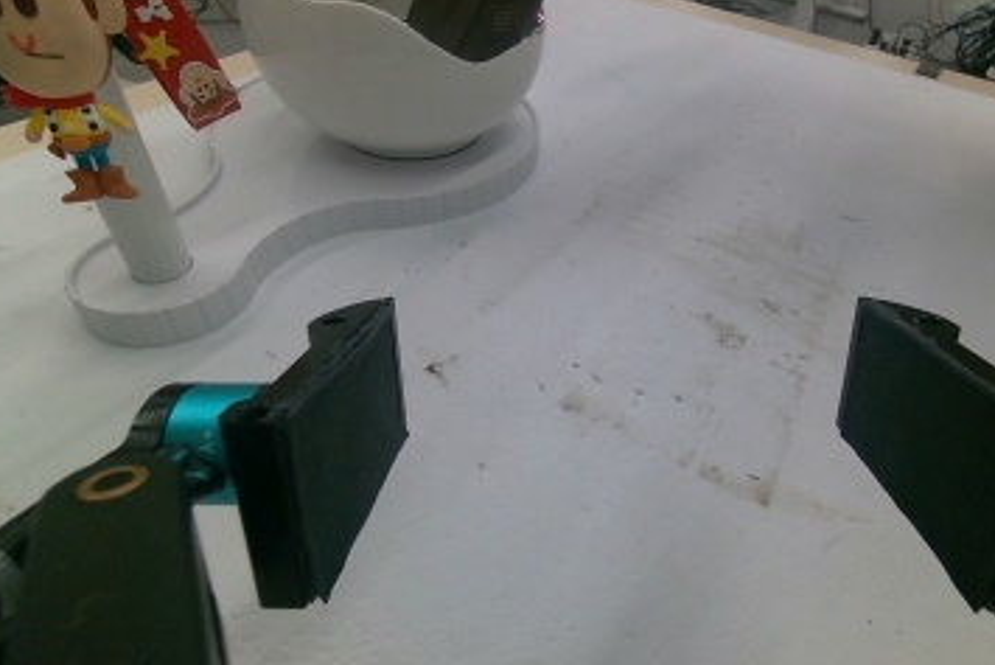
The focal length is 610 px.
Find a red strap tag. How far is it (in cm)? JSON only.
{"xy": [169, 43], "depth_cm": 17.3}
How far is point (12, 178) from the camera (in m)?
0.274
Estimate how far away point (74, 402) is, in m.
0.188
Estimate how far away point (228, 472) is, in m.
0.069
